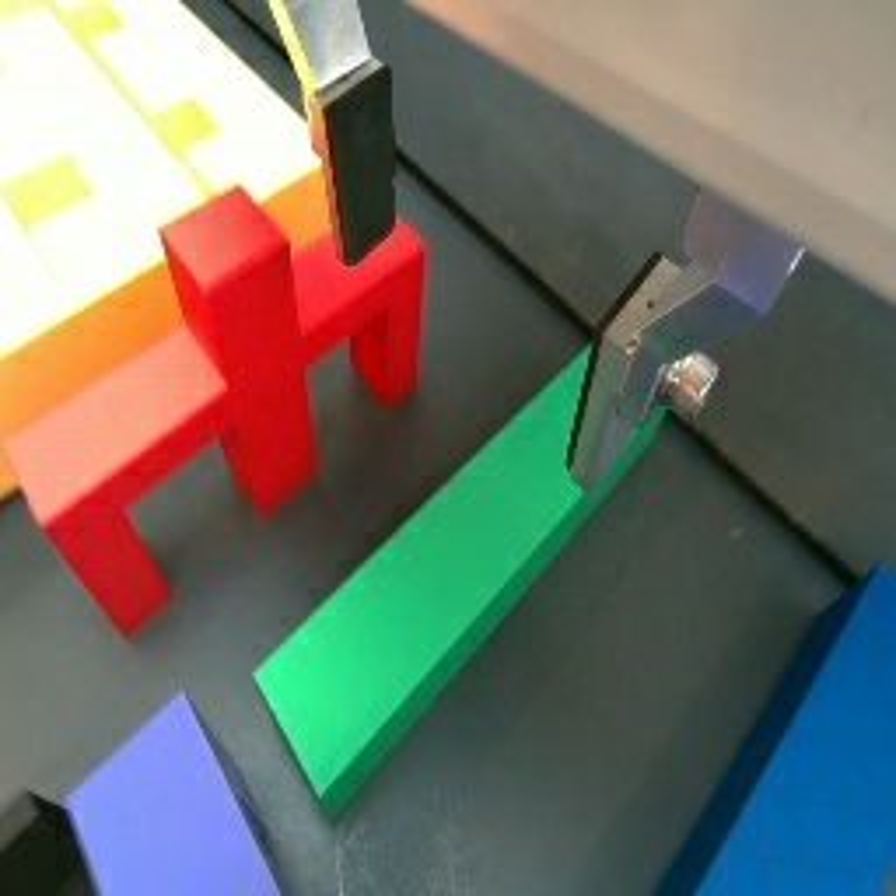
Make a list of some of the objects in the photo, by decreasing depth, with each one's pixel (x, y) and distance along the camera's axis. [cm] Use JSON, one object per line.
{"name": "yellow board", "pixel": [117, 117], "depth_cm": 27.4}
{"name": "red block", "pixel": [372, 306], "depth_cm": 22.3}
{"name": "green rectangular block", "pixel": [386, 642], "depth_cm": 18.3}
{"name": "blue block", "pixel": [820, 813], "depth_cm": 16.9}
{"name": "red block", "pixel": [78, 467], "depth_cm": 16.8}
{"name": "red block", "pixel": [229, 264], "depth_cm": 16.6}
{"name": "black plastic part", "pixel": [355, 110], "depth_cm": 12.9}
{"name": "purple block", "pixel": [169, 813], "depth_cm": 12.8}

